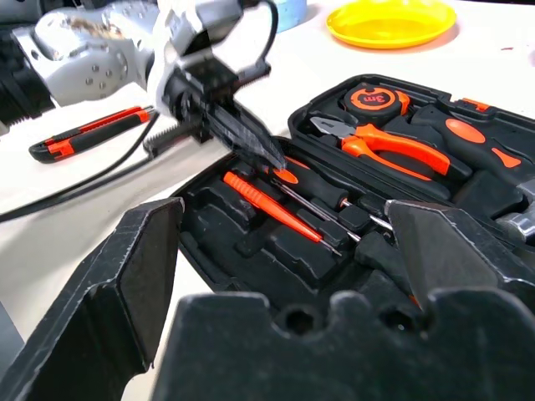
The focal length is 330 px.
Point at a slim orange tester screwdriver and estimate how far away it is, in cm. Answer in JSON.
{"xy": [270, 206], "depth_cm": 25.2}
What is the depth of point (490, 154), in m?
0.24
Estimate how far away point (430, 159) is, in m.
0.26
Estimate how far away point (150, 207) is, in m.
0.08
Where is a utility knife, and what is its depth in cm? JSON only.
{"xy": [89, 134], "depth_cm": 37.4}
